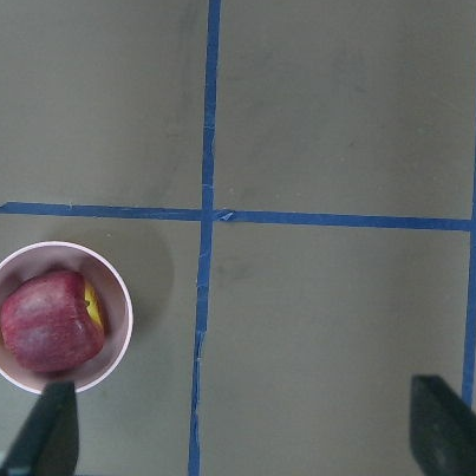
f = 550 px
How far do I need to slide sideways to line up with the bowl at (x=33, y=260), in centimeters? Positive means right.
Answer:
-15.0
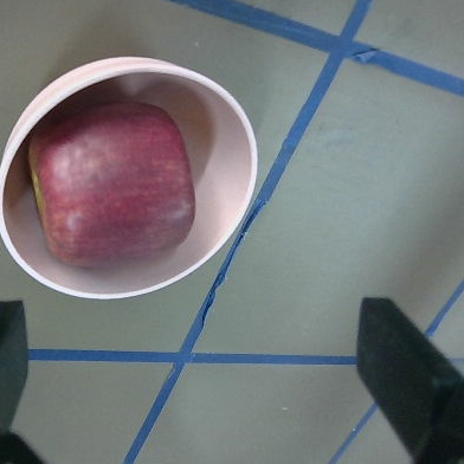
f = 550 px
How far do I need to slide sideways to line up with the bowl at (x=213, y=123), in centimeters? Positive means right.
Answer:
1.6
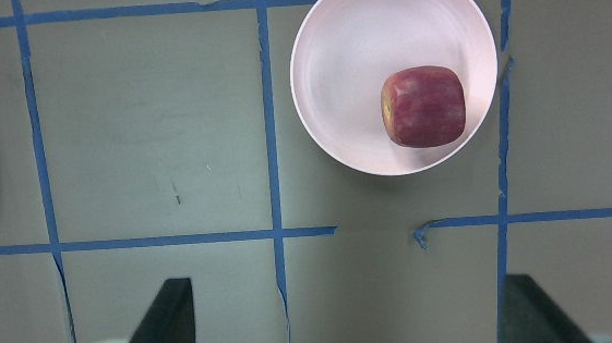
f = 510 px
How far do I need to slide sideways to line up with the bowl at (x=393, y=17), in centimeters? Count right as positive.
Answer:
6.2
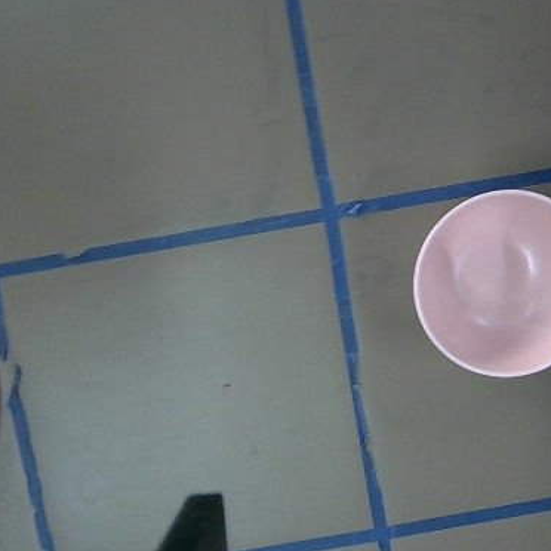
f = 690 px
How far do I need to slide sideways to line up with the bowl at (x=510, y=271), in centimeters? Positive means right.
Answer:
7.7
